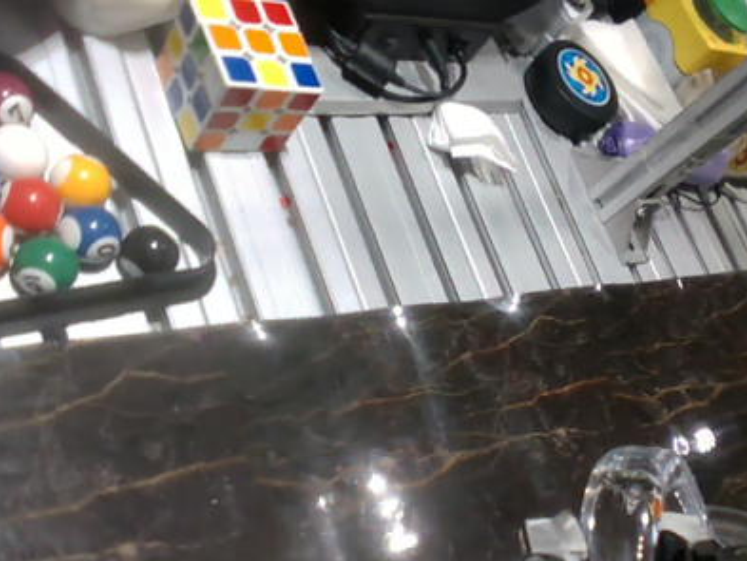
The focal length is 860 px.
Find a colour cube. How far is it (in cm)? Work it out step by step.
Position in the image: (234, 65)
Edge pixels: (160, 76), (316, 76)
Size in the image = 316 - 160 = 156 px
Real size ≈ 8.2 cm
Distance = focal length · real size / size in the image = 860 · 8.2 / 156 = 45.2 cm
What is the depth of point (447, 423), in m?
0.46
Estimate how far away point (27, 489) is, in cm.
32.8
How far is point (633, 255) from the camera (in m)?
0.63
